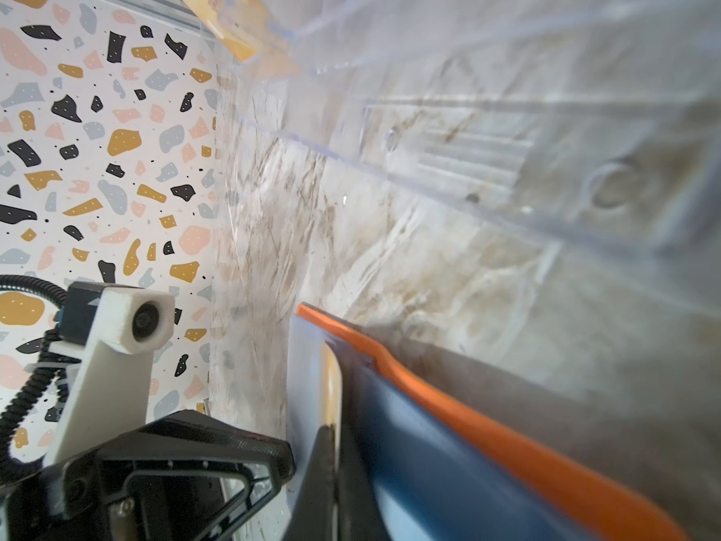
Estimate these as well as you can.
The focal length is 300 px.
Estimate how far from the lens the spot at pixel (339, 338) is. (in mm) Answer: The spot at pixel (339, 338) appears at a camera distance of 115 mm.
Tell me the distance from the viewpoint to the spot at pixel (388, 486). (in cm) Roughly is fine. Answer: From where the picture was taken, the spot at pixel (388, 486) is about 9 cm away.
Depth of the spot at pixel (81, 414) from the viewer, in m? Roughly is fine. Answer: The spot at pixel (81, 414) has a depth from the camera of 0.14 m.
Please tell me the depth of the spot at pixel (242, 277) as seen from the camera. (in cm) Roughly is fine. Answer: The spot at pixel (242, 277) sits 30 cm from the camera.
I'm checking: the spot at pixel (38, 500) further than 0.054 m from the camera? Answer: yes
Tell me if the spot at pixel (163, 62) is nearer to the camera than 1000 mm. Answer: yes
